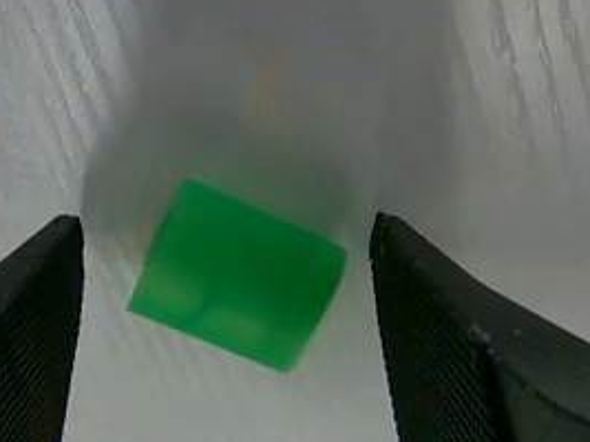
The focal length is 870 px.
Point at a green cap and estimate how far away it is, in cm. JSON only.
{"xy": [235, 277], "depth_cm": 14.4}
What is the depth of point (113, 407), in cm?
17.0
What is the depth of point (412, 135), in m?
0.145
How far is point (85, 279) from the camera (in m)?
0.160
